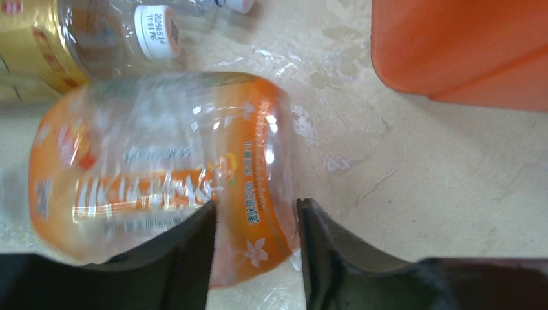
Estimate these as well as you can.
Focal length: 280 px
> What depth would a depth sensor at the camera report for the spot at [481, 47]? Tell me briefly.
Somewhere near 12.2 cm.
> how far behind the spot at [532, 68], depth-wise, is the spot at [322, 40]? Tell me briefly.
It's 7.5 cm farther away.
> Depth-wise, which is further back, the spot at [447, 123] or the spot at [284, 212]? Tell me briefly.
The more distant is the spot at [447, 123].
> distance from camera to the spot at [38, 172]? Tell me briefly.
15.0 cm, roughly.
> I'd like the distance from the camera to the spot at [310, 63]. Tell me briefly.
I'd say 20.0 cm.
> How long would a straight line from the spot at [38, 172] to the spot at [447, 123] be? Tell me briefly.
It comes to 26.3 cm.
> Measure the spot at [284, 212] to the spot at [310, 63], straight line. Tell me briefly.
They're about 11.4 cm apart.
